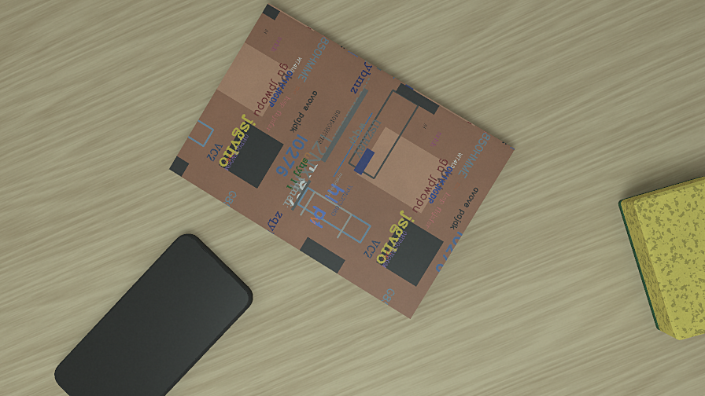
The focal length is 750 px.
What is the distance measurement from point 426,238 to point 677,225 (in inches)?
6.27

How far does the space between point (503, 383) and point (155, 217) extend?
0.893 feet

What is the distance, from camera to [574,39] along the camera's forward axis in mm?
515

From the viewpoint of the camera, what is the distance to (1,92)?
1.809 ft

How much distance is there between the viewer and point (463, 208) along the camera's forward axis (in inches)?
20.11

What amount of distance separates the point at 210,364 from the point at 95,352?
0.082 m

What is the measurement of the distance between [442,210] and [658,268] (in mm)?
141

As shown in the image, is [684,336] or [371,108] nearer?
[684,336]

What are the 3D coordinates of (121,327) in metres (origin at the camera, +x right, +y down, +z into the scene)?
(-0.164, 0.092, 0.533)

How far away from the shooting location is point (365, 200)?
1.695 ft

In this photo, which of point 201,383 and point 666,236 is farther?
point 201,383

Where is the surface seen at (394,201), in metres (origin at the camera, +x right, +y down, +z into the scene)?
(0.029, 0.002, 0.515)

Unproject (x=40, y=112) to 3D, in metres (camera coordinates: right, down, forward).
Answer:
(-0.228, -0.062, 0.549)

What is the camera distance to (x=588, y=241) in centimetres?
51.3

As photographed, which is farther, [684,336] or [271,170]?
[271,170]

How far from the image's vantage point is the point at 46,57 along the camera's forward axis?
549 mm

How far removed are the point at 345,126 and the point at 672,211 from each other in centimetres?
21.8

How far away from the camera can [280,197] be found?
20.55 inches

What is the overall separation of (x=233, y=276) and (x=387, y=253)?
0.360 feet

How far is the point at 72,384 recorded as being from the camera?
0.536 m

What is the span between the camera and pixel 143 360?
531 millimetres
